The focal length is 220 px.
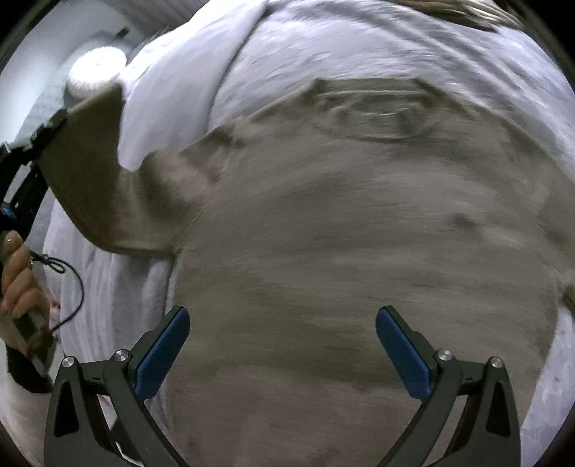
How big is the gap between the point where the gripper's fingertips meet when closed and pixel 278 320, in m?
0.05

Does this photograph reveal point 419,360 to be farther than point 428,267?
No

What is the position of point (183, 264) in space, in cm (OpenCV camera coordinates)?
(-10.8, 2.3, 22.7)

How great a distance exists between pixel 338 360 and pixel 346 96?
0.824 ft

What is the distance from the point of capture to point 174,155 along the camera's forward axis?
0.875 feet

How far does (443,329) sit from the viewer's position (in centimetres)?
12.2

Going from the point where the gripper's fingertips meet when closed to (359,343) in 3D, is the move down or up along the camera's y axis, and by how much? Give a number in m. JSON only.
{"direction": "down", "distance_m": 0.037}

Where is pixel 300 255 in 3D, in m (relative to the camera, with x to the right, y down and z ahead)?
(0.016, 0.009, 0.181)

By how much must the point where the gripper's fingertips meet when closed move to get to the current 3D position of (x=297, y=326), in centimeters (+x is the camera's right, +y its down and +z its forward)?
(1.2, 2.9, 3.8)

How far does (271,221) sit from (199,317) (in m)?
0.12

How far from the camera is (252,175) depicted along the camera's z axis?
216 millimetres

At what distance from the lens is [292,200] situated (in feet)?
0.63

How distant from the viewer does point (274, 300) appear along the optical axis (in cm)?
18.1

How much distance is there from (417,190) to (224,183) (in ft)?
0.62

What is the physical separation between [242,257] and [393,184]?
146 mm

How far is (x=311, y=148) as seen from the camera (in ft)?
0.65

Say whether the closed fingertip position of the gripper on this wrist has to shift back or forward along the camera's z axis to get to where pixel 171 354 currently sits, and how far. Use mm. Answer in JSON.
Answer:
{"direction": "back", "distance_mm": 50}

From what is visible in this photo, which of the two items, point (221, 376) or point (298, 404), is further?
point (221, 376)

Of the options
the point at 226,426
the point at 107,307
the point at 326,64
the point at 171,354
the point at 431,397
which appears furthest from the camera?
the point at 107,307

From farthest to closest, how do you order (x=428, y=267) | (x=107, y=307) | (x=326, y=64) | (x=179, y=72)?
(x=179, y=72)
(x=107, y=307)
(x=326, y=64)
(x=428, y=267)

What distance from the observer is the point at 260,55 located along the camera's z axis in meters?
0.27

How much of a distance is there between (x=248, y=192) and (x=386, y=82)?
19.9 centimetres

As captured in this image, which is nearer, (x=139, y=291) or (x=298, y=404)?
(x=298, y=404)

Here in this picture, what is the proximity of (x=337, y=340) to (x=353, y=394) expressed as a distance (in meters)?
0.05

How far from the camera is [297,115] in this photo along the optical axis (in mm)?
211

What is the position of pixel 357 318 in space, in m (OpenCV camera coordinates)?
(0.057, 0.055, 0.151)

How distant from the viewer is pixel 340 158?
0.18 meters
